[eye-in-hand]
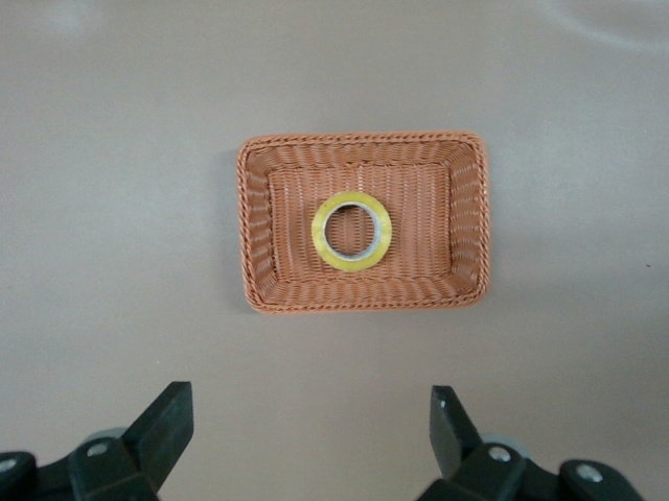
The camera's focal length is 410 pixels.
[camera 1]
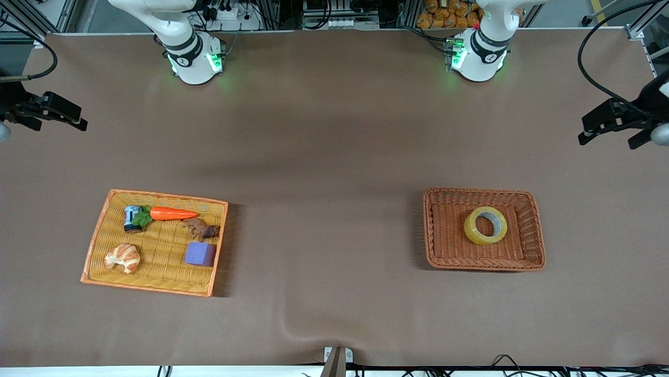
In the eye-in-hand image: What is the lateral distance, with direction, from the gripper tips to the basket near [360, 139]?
Around 4.1 centimetres to the right.

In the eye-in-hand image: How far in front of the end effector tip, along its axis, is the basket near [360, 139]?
That'd be 40.2 centimetres.

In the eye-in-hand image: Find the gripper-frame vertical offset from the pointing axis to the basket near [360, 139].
18.5 centimetres up.

